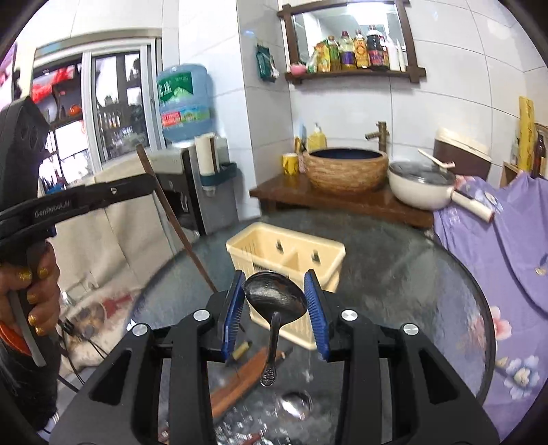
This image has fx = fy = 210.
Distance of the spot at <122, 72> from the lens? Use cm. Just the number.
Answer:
72.1
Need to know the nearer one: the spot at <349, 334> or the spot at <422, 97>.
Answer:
spot at <349, 334>
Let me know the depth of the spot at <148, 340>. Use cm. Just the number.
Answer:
5.8
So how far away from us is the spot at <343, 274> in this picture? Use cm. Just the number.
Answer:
42.5
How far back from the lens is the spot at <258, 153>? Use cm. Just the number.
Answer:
100.1
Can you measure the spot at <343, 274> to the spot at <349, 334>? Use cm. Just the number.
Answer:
38.5
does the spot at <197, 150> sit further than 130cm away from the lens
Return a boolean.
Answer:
false
